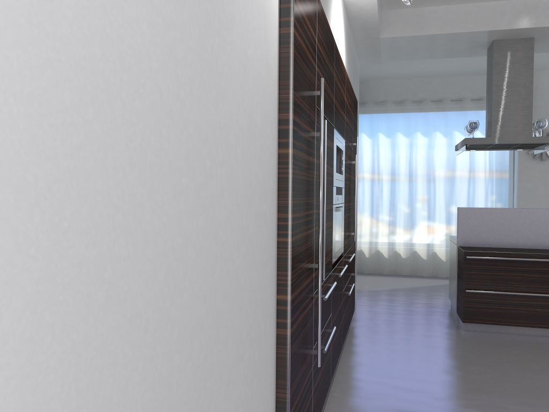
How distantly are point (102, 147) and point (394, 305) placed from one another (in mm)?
5877

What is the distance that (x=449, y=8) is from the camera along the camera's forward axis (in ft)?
17.0

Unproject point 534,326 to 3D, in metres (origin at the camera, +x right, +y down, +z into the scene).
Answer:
(2.66, 1.23, 4.86)

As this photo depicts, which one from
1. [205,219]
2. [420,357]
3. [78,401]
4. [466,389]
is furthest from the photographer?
[420,357]

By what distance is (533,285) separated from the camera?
4.85 m

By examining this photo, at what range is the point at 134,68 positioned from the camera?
34.4 inches

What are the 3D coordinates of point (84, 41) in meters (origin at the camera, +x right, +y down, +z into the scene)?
(-0.29, -0.25, 0.73)

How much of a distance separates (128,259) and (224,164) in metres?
0.54

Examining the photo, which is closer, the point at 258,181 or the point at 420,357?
the point at 258,181

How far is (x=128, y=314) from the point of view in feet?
2.84

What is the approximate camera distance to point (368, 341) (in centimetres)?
465

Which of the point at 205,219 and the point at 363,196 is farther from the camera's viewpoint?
the point at 363,196

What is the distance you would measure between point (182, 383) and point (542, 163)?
8240 mm

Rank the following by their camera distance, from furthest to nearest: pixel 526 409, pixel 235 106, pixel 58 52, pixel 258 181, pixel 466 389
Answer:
pixel 466 389
pixel 526 409
pixel 258 181
pixel 235 106
pixel 58 52

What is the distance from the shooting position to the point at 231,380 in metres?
1.44

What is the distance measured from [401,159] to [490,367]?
16.4 ft

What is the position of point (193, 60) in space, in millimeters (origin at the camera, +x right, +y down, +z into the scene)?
(-191, -345, 1128)

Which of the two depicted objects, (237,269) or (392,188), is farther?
(392,188)

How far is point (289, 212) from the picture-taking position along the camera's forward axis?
1963 mm

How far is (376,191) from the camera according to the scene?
855 centimetres

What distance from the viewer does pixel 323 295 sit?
2765 mm

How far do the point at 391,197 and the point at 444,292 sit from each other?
2.05 metres

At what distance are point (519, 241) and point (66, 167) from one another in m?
5.54
